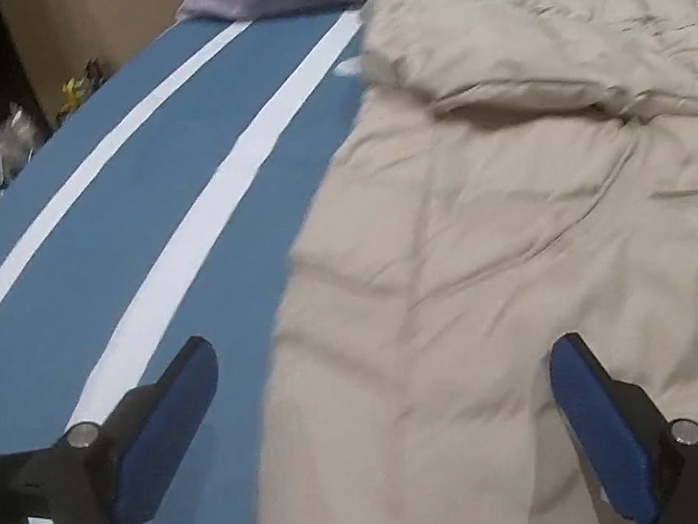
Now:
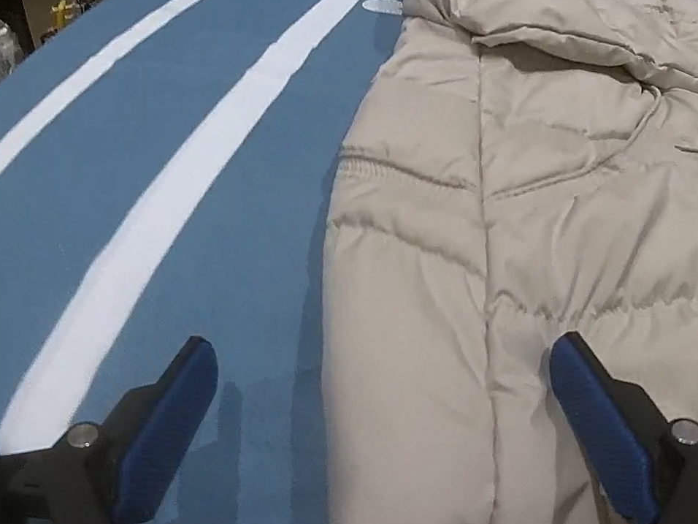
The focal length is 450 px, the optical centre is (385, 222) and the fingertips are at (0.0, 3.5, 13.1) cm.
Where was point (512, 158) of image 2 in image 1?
[451, 250]
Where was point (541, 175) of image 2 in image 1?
[480, 267]
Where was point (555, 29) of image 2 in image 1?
[513, 80]
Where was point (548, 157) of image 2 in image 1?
[491, 243]
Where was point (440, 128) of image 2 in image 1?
[380, 225]
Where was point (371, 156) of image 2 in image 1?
[311, 265]
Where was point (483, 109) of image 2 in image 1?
[431, 192]
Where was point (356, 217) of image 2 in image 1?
[292, 334]
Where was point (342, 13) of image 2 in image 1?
[315, 82]
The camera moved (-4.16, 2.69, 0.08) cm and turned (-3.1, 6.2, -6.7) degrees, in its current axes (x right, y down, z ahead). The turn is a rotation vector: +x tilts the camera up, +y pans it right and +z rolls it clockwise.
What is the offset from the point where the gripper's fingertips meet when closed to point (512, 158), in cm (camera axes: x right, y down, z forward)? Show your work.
Same point in image 1: (451, 250)
Lens distortion: small
Without the rotation = (451, 250) rotated by (3.1, -6.2, 6.7) degrees = (400, 230)
Disparity in x = 400 − 512 = -112 px
Pixels from centre = 400 − 385 = 15 px
Depth = (focal length × move right − pixels from centre × move ahead) ÷ disparity = (450 × (-4.16) − 15 × 0.08) ÷ (-112) = (-1872 − 1.2) ÷ (-112) = -1873.2 ÷ (-112) = 16.7 cm
Right of the camera ≈ 4.9 cm
Down from the camera ≈ -2.5 cm
Offset = (right, down, depth) − fingertips = (4.9, -2.5, 16.7) − (0.0, 3.5, 13.1) = (4.9, -6.0, 3.6) cm
Between the fingers? no
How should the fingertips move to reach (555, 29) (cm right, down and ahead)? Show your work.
Same point in image 1: (513, 80)
Lens distortion: too large to triangulate
Depth by eye ≈ 21.5 cm
Right of the camera ≈ 9.3 cm
Down from the camera ≈ -10.5 cm
Offset = (right, down, depth) − fingertips = (9.3, -10.5, 21.5) − (0.0, 3.5, 13.1) = (9.3, -14.0, 8.4) cm
Between the fingers? no
